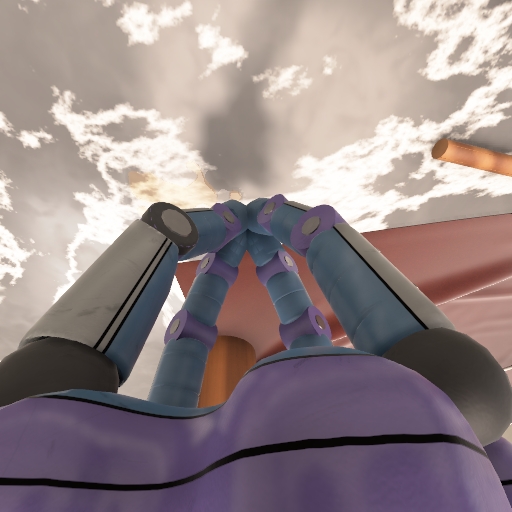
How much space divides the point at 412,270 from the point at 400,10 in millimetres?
237

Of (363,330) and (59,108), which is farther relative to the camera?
(59,108)

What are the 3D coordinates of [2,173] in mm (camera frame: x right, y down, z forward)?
(-204, -66, 206)

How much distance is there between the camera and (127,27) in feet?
0.527

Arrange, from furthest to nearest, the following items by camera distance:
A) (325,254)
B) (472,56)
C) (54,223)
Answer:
(54,223) > (472,56) > (325,254)

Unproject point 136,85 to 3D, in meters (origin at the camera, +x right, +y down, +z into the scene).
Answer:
(-0.083, -0.119, 0.178)

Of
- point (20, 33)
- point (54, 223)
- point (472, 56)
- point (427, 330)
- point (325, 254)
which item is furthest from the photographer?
point (54, 223)

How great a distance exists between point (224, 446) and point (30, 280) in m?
0.335

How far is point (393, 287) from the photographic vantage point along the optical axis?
0.207 ft

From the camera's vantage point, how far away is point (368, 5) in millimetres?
163

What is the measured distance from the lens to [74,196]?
0.221m

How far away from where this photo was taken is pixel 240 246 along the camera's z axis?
0.165 meters

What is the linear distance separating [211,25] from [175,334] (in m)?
0.191

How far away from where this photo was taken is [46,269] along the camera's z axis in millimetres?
263

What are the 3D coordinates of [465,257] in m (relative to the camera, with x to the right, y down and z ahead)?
(0.239, 0.002, 0.292)

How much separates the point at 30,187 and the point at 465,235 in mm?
418

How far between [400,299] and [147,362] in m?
0.390

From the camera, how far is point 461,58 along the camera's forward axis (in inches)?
7.18

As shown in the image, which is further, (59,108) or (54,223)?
(54,223)

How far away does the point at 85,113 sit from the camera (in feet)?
0.610

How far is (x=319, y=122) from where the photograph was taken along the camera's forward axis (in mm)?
200

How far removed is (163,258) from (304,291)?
0.307 ft

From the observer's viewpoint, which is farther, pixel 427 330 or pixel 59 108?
pixel 59 108
